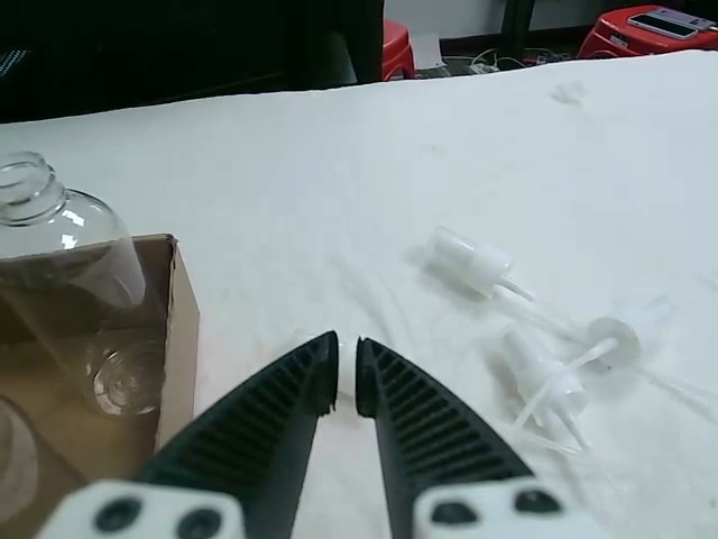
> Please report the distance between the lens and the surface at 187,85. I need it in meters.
Approximately 0.548 meters
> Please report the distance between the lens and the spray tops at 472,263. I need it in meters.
Approximately 0.248 meters
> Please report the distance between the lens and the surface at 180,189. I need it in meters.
Approximately 0.319 meters
